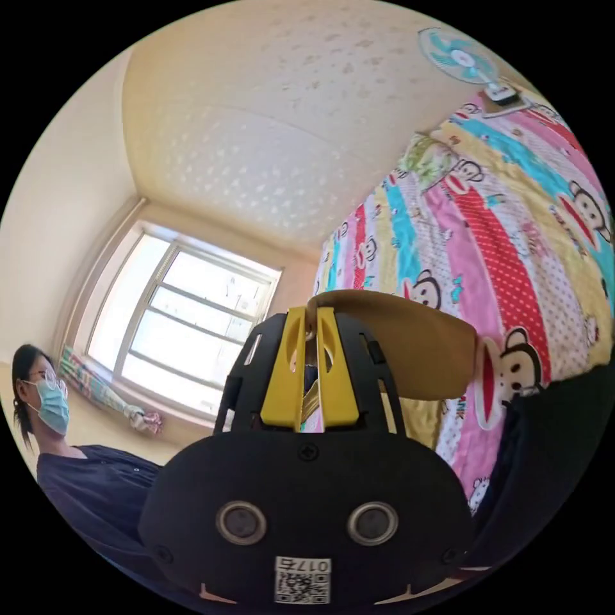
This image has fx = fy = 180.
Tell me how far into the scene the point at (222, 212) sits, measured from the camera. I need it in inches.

61.8 inches

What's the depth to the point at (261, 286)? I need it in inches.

81.6 inches

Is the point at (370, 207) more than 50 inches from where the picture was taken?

No

